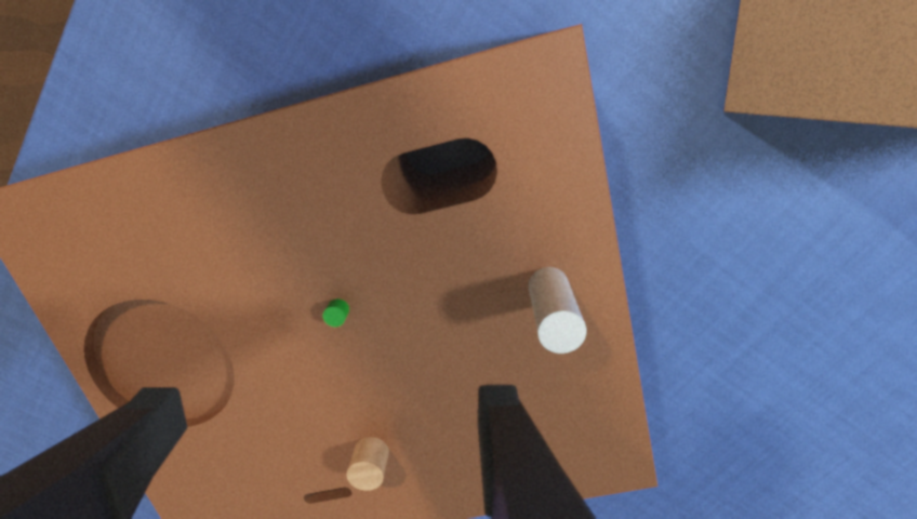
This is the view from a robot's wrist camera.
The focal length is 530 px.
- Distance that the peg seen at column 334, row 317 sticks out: 0.6 centimetres
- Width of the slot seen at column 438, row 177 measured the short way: 2.0 centimetres
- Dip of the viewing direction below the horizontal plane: 68°
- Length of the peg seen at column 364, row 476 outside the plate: 1.3 centimetres
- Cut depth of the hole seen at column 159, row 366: 0.5 centimetres
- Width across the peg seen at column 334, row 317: 0.8 centimetres
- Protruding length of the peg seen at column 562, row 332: 3.2 centimetres
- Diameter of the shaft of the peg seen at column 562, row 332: 1.3 centimetres
